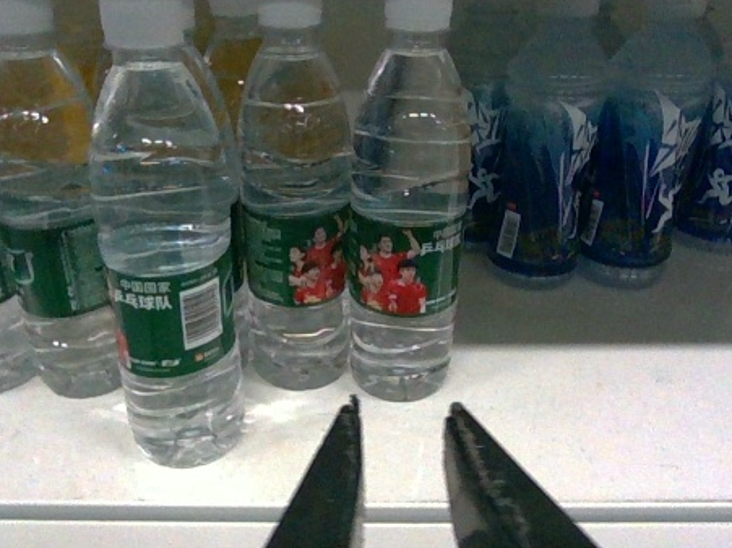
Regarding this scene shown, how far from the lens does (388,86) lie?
0.316 metres

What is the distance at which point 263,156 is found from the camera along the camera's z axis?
327 millimetres

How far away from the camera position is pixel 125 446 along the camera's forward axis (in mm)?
345

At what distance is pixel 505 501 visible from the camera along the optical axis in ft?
0.252

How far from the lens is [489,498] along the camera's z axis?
0.253 feet

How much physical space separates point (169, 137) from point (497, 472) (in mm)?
222

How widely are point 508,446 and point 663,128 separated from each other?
0.249 m

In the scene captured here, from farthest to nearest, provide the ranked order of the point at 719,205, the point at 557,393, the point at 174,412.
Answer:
the point at 719,205
the point at 557,393
the point at 174,412

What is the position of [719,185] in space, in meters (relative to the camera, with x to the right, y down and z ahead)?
(0.287, -0.072, 0.541)

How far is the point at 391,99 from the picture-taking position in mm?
315

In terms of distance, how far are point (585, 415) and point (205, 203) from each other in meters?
0.245

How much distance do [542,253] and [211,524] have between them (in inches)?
12.11

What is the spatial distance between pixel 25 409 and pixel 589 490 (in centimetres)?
31.4

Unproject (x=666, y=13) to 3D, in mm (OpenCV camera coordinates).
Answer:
(198, -172, 439)

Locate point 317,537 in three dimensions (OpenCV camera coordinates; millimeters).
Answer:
(-5, 29, 71)

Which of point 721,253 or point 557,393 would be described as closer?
point 557,393

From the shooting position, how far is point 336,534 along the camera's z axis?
0.235 feet

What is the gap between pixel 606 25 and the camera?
0.463 meters

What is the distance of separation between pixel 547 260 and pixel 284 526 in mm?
447

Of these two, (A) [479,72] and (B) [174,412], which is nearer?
(B) [174,412]

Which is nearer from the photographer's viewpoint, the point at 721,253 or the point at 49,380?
the point at 49,380

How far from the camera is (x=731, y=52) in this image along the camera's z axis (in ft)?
1.655

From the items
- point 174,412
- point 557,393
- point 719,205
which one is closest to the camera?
point 174,412
